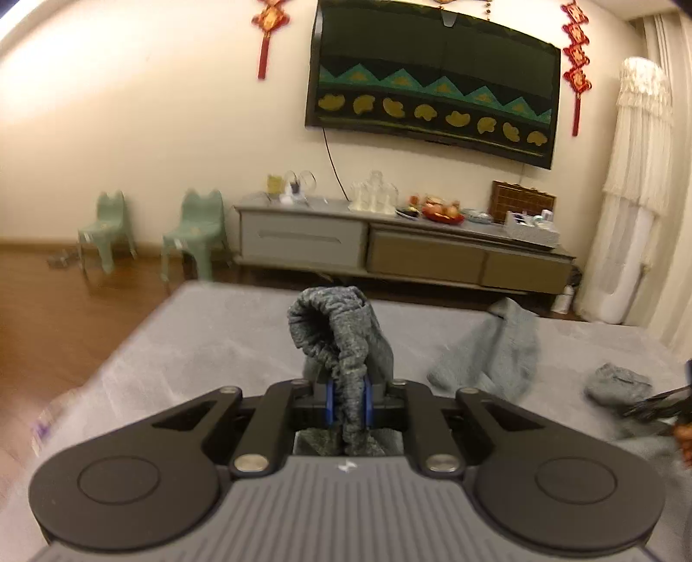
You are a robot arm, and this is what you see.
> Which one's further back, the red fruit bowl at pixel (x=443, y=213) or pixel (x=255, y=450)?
The red fruit bowl at pixel (x=443, y=213) is further away.
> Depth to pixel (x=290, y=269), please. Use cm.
It's roughly 171.1 centimetres from the lens.
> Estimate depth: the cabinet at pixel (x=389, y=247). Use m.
Maybe 1.477 metres.
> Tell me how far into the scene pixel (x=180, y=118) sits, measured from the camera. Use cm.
About 152.2 centimetres from the camera.
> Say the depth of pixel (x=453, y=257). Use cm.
The camera is 147.0 centimetres from pixel (x=453, y=257).
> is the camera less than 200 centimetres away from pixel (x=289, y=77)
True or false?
true
